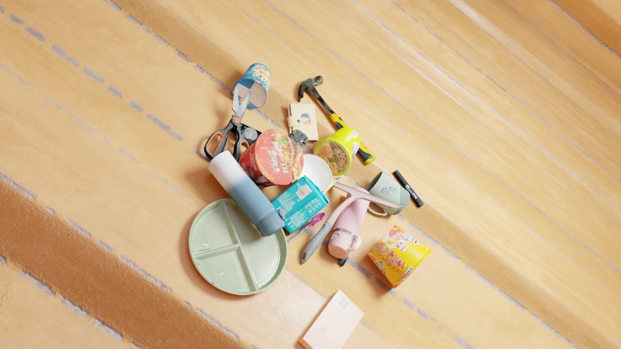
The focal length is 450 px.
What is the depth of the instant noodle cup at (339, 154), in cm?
124.3
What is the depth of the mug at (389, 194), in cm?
124.1
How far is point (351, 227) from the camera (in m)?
1.104
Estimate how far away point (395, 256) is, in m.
1.069
